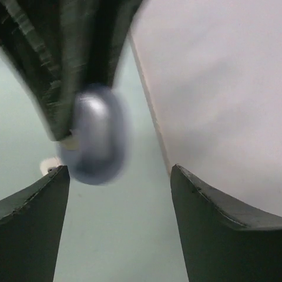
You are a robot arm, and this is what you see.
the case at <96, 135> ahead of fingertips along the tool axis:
1 centimetre.
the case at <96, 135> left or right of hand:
Left.
